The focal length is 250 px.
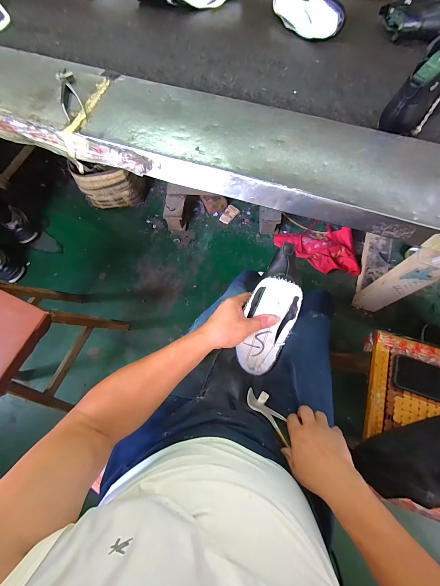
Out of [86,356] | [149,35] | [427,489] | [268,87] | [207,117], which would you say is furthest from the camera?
[86,356]

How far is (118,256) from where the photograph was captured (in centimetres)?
124.7

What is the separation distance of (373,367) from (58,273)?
4.407 feet

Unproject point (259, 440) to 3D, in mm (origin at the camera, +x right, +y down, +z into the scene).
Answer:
(69, 259, 434)

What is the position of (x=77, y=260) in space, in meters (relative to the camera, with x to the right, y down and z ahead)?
(-0.717, -0.164, 1.248)

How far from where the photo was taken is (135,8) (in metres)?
0.837

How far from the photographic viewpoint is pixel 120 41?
0.755 metres

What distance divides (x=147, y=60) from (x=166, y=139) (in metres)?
0.380

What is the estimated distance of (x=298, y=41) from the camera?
2.411ft

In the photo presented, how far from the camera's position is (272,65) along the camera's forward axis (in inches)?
27.53

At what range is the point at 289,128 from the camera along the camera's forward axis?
21.61 inches

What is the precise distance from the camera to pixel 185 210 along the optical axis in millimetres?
1297

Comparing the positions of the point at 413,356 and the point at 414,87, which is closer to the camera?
the point at 414,87

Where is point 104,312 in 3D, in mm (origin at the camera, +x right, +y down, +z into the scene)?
(-536, 89, 1146)

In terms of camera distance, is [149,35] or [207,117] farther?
[149,35]

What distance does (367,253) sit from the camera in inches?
44.78

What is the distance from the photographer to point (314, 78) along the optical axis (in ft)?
2.208

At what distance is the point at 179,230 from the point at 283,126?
2.675ft

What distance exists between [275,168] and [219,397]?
484 millimetres

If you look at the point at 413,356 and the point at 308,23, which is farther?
the point at 308,23

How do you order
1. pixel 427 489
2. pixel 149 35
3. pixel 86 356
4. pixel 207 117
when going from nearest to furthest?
pixel 427 489
pixel 207 117
pixel 149 35
pixel 86 356

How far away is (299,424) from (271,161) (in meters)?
0.517

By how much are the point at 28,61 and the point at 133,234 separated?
2.322ft
